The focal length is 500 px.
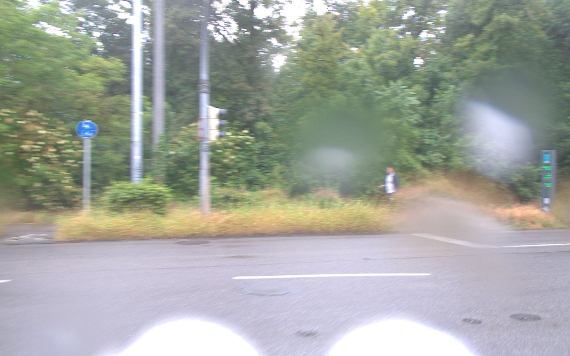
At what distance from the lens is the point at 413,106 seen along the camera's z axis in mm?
26382

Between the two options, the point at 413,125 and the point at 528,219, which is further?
the point at 413,125

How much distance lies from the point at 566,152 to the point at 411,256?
704 inches

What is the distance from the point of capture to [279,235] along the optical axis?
12.7 metres

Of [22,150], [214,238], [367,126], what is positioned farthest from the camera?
[367,126]

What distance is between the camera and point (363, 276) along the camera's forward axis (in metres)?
7.38

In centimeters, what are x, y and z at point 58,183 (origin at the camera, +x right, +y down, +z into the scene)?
(-760, 17, 1680)

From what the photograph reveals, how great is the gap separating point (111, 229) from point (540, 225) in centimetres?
1249

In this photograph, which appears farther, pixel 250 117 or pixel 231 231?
pixel 250 117

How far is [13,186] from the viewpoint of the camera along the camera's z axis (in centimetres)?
1631

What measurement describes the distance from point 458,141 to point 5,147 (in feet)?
59.0

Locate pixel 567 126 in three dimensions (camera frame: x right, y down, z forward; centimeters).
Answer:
(1290, -225, 2252)

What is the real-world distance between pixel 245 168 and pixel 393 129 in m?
6.61

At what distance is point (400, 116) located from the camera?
75.9 feet

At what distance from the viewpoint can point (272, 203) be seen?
45.3ft

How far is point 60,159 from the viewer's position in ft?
58.2

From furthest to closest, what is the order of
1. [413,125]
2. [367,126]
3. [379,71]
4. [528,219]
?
1. [379,71]
2. [413,125]
3. [367,126]
4. [528,219]

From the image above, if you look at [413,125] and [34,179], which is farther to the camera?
[413,125]

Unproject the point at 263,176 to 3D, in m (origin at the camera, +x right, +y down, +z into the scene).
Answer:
(-0.91, -0.08, 21.34)

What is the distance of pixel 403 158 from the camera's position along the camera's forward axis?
21207 millimetres

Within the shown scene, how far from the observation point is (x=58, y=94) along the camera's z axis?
67.8ft

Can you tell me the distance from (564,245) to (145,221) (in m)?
9.60

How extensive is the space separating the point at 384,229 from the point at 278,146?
402 inches
